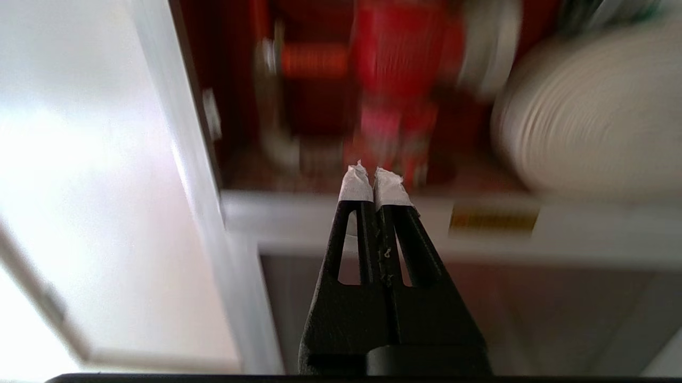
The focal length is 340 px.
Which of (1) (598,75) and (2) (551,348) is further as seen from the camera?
(2) (551,348)

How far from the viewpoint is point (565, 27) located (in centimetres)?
36.9

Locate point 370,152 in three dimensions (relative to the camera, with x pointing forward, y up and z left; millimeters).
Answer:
(416, 50, -32)

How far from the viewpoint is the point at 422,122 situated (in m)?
0.387

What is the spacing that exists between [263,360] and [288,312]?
0.148 meters

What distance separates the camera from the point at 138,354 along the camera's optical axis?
105.6 centimetres

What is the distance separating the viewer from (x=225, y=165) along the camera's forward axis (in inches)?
16.37

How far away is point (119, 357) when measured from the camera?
1.083m

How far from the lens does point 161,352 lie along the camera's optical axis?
3.418 ft

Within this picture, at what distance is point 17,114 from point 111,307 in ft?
1.790

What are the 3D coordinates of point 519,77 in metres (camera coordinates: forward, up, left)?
(0.372, 0.126, -0.188)

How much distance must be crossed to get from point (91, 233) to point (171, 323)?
326 mm

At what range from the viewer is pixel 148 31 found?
30.7cm

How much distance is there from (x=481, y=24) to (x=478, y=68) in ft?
0.136

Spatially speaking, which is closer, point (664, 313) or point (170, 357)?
point (664, 313)

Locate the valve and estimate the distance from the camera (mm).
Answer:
(399, 53), 336 mm

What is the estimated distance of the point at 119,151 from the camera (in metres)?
0.651

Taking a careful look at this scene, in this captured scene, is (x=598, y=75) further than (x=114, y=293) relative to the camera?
No
